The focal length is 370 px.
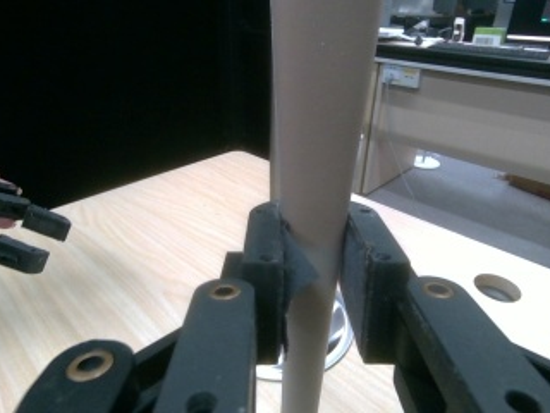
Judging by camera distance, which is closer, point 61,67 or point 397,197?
point 61,67

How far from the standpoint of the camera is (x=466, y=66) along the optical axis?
1.320 meters

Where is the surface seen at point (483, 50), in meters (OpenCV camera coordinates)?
(0.769, -0.573, 1.361)

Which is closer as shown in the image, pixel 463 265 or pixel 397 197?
pixel 463 265

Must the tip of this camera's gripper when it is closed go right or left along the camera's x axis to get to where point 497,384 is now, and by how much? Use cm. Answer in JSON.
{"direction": "right", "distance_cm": 2.0}

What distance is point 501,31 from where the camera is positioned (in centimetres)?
162.5

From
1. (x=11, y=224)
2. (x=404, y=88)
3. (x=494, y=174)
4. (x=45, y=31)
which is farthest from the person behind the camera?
(x=494, y=174)

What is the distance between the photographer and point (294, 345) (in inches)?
3.97

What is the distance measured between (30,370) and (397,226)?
1.504ft

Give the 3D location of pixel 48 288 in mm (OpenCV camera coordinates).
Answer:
(-252, 91, 416)

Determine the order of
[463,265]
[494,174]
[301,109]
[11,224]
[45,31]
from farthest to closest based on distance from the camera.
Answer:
[494,174]
[45,31]
[463,265]
[11,224]
[301,109]

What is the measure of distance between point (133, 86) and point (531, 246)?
1.691m

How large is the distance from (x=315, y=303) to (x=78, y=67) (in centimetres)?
102.0

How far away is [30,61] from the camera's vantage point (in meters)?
0.835

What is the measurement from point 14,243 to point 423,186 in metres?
2.076

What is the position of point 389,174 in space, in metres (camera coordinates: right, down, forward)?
(0.638, -0.177, 2.080)

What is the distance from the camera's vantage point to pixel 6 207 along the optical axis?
0.339 meters

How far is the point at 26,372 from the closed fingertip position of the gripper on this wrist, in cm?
34.0

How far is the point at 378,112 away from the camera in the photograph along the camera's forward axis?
5.687ft

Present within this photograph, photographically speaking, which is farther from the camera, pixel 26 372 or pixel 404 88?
pixel 404 88

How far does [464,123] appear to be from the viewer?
1513 mm

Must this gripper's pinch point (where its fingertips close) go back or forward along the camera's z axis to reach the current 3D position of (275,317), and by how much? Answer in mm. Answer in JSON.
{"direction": "back", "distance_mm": 38}

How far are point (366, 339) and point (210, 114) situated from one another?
1.250m

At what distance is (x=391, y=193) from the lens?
202.3 cm

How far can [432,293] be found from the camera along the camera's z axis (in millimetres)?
69

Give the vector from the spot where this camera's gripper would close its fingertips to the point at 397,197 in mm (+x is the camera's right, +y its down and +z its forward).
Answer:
(646, -57, 1873)

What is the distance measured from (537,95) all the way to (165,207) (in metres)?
1.383
